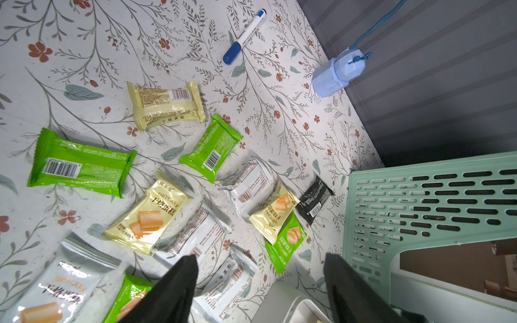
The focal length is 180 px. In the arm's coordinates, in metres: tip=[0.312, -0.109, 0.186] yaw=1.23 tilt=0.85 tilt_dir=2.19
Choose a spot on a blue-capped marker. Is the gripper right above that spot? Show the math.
Blue-capped marker: at (239, 44)
Spot straight below the gripper: (189, 226)
Gap right in the image: about 0.062 m
Gap up in the image: about 0.273 m
Image right, in the arm's axes = (cos(yaw), sin(yaw)) = (cos(1.23), sin(1.23)) = (0.334, 0.942)
Image up, in the arm's axes = (-sin(yaw), cos(yaw)) = (-0.942, 0.334)
Move = gap right * image right + gap up * image up = 0.062 * (0.334, 0.942) + 0.273 * (-0.942, 0.334) = (-0.236, 0.150) m
New position = tip + move = (0.312, -0.109) + (-0.236, 0.150) = (0.076, 0.041) m
Length of the move = sqrt((-0.236)^2 + 0.150^2) = 0.280 m
Lined up (within 0.02 m)? 0.280 >= 0.02, so no
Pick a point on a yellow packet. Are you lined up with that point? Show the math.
Yellow packet: at (139, 228)
Spot straight below the gripper: (189, 226)
Gap right in the image: about -0.053 m
Gap up in the image: about 0.002 m
Image right, in the arm's axes = (cos(yaw), sin(yaw)) = (cos(1.23), sin(1.23)) = (0.334, 0.942)
Image up, in the arm's axes = (-sin(yaw), cos(yaw)) = (-0.942, 0.334)
Move = gap right * image right + gap up * image up = -0.053 * (0.334, 0.942) + 0.002 * (-0.942, 0.334) = (-0.020, -0.049) m
New position = tip + move = (0.312, -0.109) + (-0.020, -0.049) = (0.292, -0.158) m
Length of the move = sqrt((-0.020)^2 + (-0.049)^2) = 0.053 m
Lined up (within 0.02 m)? 0.053 >= 0.02, so no
